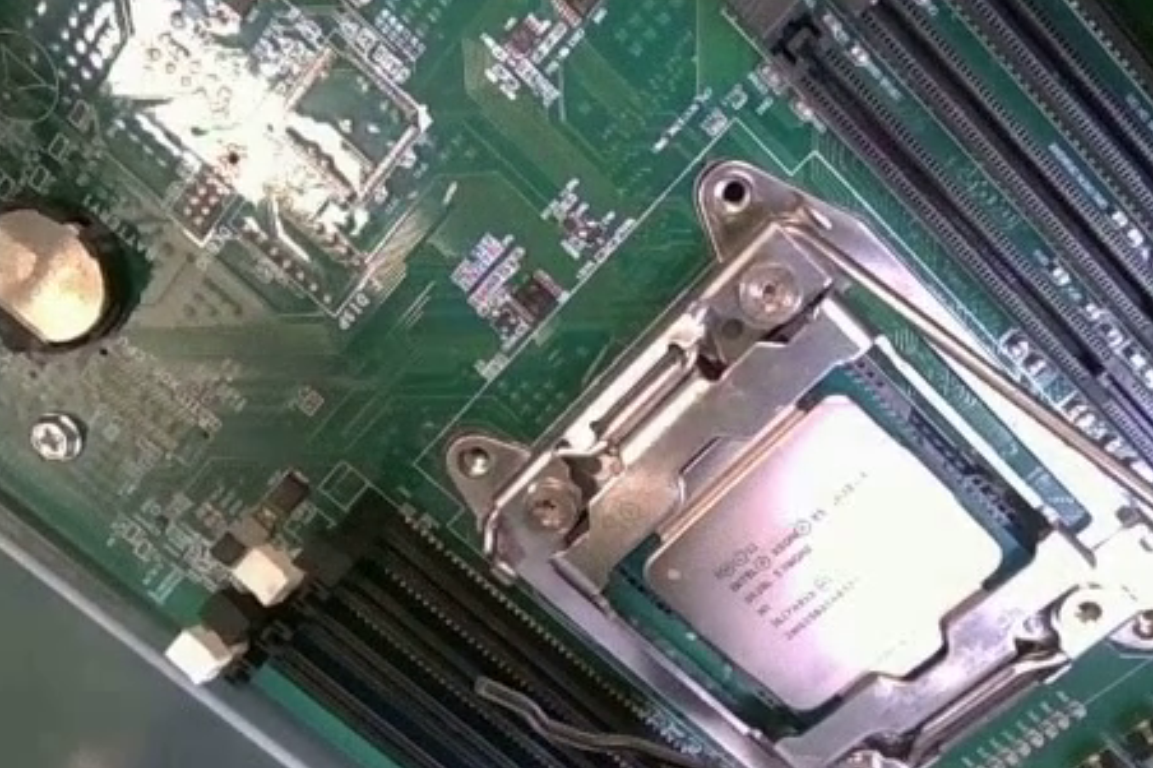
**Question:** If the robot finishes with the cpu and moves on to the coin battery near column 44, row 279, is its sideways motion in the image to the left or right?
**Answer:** left

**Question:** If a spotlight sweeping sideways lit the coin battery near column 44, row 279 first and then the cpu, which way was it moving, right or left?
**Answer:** right

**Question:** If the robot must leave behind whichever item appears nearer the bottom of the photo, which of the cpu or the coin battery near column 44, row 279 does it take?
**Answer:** the coin battery

